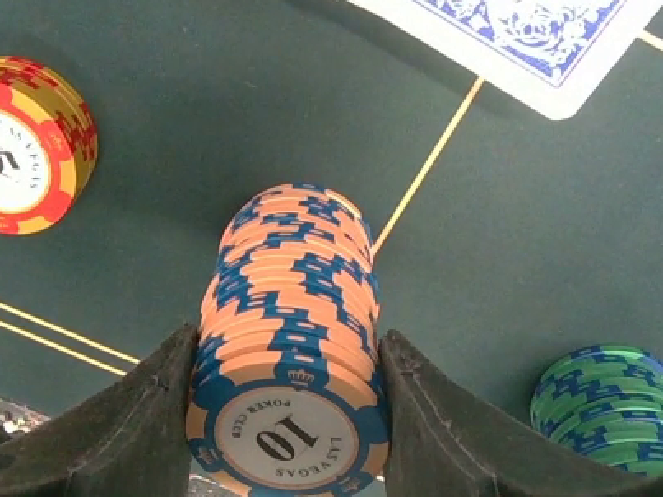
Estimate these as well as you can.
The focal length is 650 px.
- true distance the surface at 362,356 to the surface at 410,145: 63 mm
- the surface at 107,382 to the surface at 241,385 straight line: 114 mm
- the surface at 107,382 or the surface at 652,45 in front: the surface at 652,45
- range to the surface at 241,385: 117 mm
